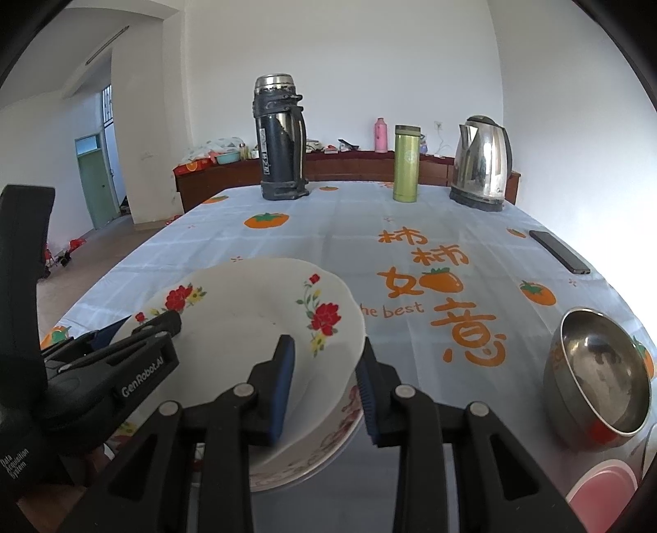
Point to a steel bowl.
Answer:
(599, 373)

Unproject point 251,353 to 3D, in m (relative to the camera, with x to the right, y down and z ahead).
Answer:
(-0.045, 0.047, 0.153)

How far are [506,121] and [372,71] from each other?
150.3cm

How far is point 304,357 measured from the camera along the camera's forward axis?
0.437 feet

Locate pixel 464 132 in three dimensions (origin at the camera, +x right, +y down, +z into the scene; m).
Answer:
(0.351, -0.364, 0.462)

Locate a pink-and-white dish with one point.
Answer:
(603,488)

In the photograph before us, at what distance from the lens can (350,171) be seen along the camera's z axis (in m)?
2.097

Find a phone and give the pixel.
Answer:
[558,251]

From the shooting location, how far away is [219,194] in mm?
740

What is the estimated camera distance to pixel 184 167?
2191 millimetres

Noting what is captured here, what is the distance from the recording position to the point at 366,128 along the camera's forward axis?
2157 mm

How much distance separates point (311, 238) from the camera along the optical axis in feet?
1.279

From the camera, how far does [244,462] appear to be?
2.00 inches

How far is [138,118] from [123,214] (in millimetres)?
3050

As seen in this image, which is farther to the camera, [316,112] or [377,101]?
[316,112]

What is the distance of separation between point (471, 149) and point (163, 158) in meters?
3.427

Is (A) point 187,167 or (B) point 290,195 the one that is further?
(A) point 187,167

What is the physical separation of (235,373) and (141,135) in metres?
3.876

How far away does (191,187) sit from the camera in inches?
91.28

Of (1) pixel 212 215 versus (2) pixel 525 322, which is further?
(1) pixel 212 215
